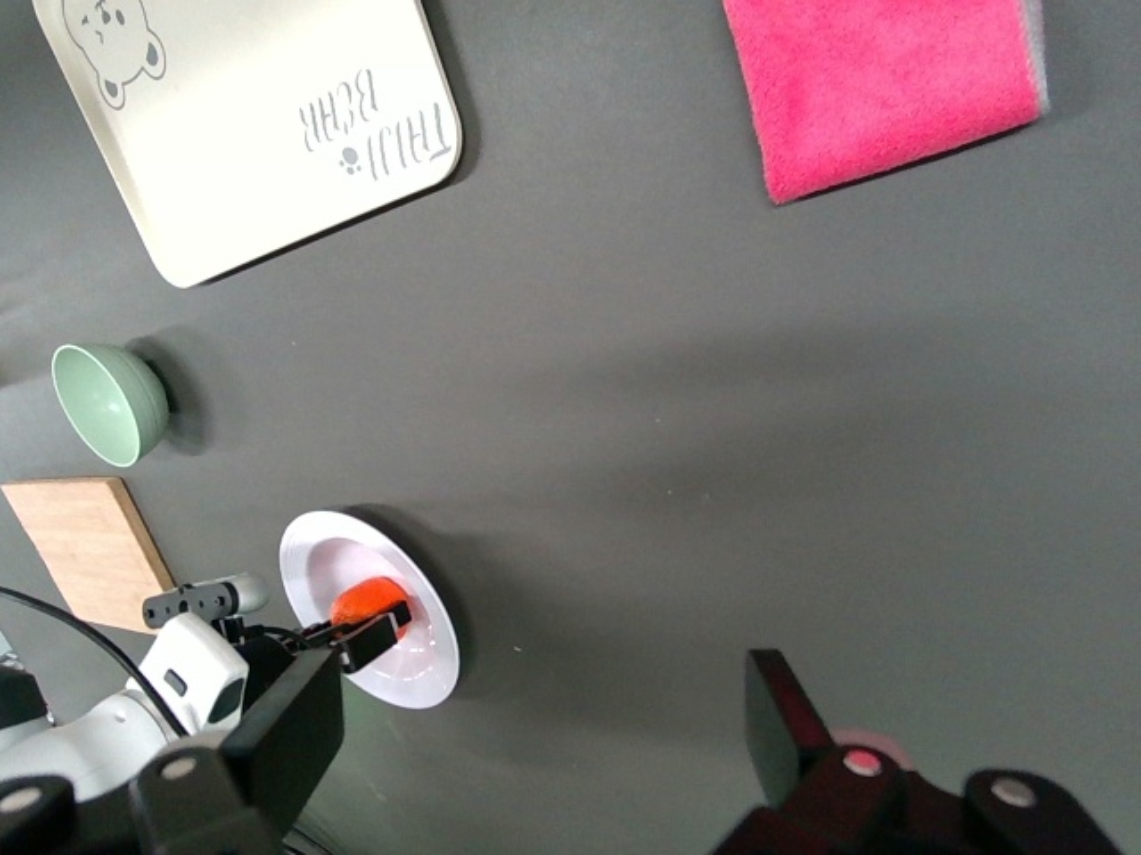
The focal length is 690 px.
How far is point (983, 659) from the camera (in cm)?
41.0
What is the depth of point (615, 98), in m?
0.384
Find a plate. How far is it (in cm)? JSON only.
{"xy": [330, 551], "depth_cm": 66.0}
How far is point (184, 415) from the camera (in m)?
0.727
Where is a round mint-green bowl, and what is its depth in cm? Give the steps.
Position in the image: (136, 408)
Edge pixels: (72, 345), (151, 450)
Apparent size = √((151 - 72)² + (450 - 345)²) = 131 px
Actual size ≈ 12.8 cm
Distance from the camera = focal length × actual size / apparent size = 690 × 12.8 / 131 = 67.4 cm
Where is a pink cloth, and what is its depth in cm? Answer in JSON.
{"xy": [865, 88], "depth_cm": 31.0}
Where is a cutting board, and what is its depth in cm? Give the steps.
Position in the image: (84, 526)
Edge pixels: (59, 479), (143, 632)
Apparent size = √((143 - 59)² + (632 - 479)²) = 175 px
Actual size ≈ 24.5 cm
Distance from the camera = focal length × actual size / apparent size = 690 × 24.5 / 175 = 96.6 cm
